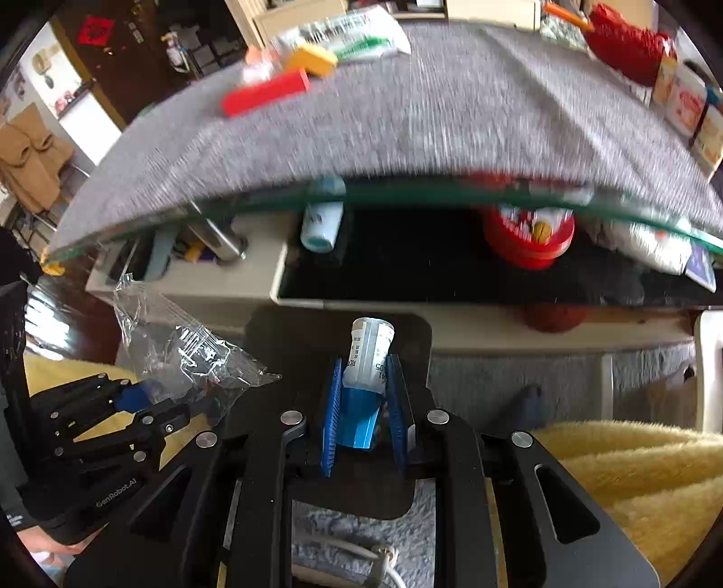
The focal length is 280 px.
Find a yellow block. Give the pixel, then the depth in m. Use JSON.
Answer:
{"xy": [314, 61], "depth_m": 0.180}

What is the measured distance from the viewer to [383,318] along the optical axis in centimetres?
25.7

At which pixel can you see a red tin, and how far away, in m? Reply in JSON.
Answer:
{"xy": [528, 235], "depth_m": 0.233}

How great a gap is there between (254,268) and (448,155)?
0.270 metres

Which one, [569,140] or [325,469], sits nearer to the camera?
[325,469]

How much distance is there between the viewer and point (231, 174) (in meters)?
0.147

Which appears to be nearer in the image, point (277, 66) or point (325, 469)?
point (325, 469)

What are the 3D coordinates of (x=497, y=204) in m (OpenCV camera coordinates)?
(0.064, -0.044, 0.114)

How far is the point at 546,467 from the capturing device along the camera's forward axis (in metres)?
0.050

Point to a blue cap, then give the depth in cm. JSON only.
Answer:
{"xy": [359, 417], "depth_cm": 10.9}

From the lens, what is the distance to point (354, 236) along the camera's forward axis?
0.324 meters

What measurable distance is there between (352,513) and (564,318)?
1.092 feet

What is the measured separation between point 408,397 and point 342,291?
8.49 inches

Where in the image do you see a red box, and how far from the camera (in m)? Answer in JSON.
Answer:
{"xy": [266, 93], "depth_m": 0.182}

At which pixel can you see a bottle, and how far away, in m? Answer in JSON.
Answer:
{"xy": [322, 222], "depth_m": 0.295}

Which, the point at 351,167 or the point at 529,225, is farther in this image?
the point at 529,225

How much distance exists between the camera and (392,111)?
0.145m

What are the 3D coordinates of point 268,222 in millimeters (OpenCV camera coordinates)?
(-124, -101, 349)

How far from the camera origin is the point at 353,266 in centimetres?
30.9

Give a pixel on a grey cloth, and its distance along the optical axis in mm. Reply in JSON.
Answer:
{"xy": [406, 118], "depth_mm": 138}

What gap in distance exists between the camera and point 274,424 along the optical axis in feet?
0.241

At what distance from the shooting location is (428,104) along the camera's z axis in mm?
143

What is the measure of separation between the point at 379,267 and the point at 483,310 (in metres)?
0.196
